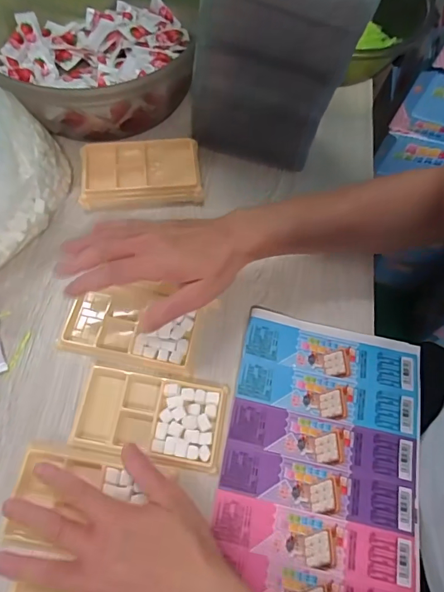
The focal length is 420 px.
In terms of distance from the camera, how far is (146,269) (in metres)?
0.34

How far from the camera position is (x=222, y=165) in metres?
0.53

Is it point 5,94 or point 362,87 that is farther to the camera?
point 362,87

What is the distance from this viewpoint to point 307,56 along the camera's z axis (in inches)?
15.09

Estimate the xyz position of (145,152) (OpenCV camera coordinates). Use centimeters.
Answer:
(-9.1, -17.1, 49.3)

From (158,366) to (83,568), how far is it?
16.9 centimetres

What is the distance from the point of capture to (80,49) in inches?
22.80

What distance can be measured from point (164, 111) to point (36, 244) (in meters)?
0.23

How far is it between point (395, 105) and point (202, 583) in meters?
0.78

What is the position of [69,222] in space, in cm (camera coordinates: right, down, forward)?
(-17.6, -8.5, 47.4)

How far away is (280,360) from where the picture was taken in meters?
0.42

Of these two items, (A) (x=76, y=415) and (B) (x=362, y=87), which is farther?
(B) (x=362, y=87)

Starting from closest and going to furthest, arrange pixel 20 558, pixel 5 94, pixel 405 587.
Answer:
pixel 20 558 → pixel 405 587 → pixel 5 94

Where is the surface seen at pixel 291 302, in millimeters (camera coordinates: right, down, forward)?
(73, 7, 453)

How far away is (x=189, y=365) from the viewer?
0.41 metres

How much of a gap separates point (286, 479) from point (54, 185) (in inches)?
15.07

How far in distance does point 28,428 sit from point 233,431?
189mm

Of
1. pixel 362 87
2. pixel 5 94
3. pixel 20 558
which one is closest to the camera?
pixel 20 558

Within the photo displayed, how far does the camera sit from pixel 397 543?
368 mm

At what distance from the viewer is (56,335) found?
0.42 meters

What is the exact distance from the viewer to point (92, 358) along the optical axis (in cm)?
40.9

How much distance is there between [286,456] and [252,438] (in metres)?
0.03

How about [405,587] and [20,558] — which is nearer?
[20,558]
